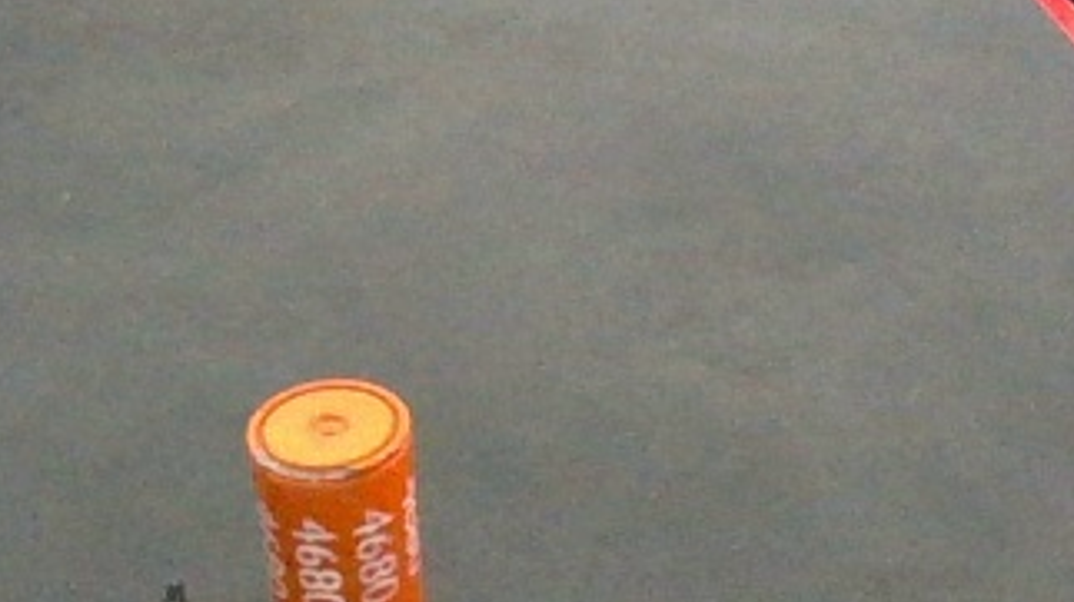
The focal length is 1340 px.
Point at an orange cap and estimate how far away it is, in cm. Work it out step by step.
Location: (337, 533)
Edges: (266, 537), (416, 525)
Size in the image = √((416 - 266)² + (537 - 525)²) = 150 px
True size ≈ 4.2 cm
Distance from the camera = focal length × true size / size in the image = 1340 × 4.2 / 150 = 37.5 cm
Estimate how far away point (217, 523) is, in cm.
46.9
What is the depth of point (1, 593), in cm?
43.7
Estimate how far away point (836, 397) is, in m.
0.552
